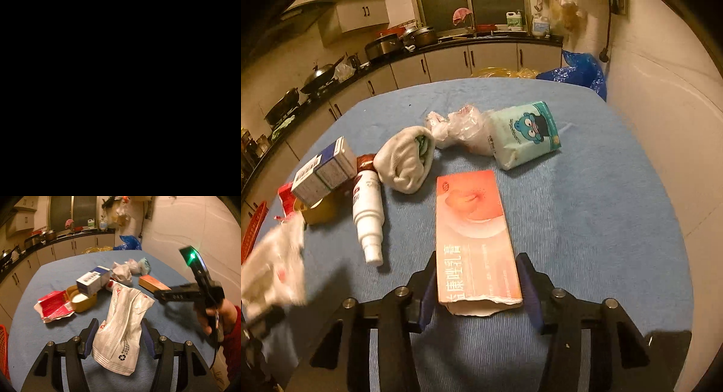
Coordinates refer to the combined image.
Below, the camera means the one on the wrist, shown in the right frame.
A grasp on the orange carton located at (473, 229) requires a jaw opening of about 2 inches.
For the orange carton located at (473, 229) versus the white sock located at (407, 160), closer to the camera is the orange carton.
